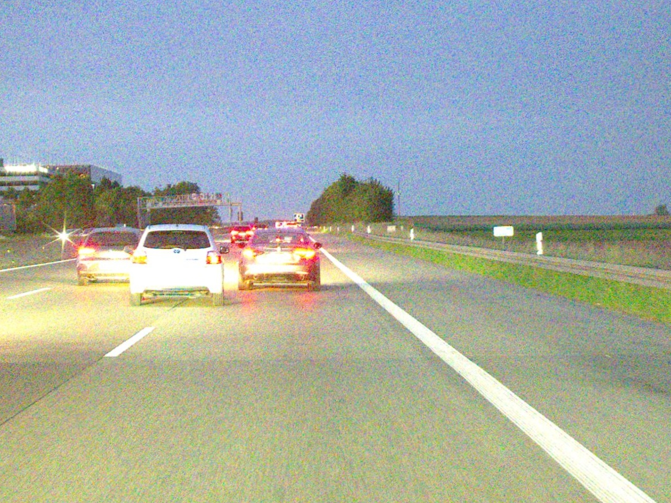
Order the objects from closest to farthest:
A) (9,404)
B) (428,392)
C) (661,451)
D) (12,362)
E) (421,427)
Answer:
(661,451) → (421,427) → (9,404) → (428,392) → (12,362)

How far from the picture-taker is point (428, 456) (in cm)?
1285

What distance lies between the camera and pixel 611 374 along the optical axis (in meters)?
19.9

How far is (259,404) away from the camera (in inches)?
645

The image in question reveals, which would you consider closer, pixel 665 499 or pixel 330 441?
pixel 665 499

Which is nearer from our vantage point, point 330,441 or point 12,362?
point 330,441

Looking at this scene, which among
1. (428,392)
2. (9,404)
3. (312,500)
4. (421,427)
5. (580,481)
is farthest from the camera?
(428,392)

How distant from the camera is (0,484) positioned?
11.4m

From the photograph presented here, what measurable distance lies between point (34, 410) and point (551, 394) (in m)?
4.67

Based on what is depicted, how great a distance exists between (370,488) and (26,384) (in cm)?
754

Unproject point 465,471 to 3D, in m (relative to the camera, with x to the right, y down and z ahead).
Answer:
(0.79, 1.34, 12.09)

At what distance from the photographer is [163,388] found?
1775cm

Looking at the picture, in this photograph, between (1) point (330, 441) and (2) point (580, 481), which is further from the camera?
(1) point (330, 441)

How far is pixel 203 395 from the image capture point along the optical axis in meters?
17.1

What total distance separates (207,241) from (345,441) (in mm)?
21353

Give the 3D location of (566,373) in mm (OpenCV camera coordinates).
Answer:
(2313, 1211, 19748)

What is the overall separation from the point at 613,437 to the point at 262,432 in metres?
2.50

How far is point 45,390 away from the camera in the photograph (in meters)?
17.5

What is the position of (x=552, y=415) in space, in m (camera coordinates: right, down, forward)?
(1.70, 1.28, 15.46)

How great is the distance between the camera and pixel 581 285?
41.9 m

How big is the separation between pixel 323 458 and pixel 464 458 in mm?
915

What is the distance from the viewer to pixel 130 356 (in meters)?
22.1

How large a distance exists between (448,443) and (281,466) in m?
1.70
